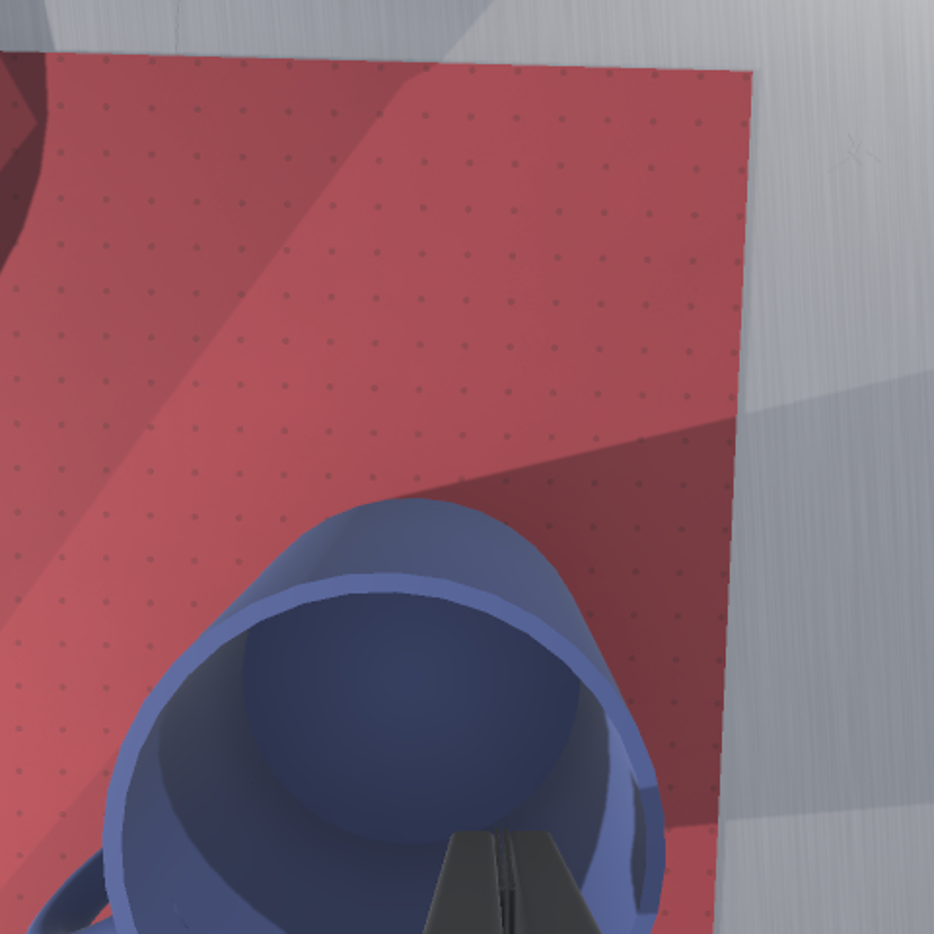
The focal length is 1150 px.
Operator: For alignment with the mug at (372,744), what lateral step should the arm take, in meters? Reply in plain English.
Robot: The left-right offset of the mug at (372,744) with respect to the end effector is 0.027 meters left.
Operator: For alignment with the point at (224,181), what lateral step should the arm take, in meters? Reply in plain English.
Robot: The left-right offset of the point at (224,181) with respect to the end effector is 0.062 meters left.
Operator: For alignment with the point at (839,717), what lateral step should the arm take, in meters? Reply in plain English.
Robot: The left-right offset of the point at (839,717) with respect to the end effector is 0.089 meters right.
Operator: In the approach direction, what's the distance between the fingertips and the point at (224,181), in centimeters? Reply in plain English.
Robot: Along where the gripper points, the separation between its tips and the point at (224,181) is 11.0 centimeters.
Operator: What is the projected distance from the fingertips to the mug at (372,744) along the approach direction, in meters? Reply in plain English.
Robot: Along the tool axis, the mug at (372,744) sits beyond the tool tip by 0.102 meters.
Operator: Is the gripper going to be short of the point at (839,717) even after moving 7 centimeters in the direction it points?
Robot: Yes.
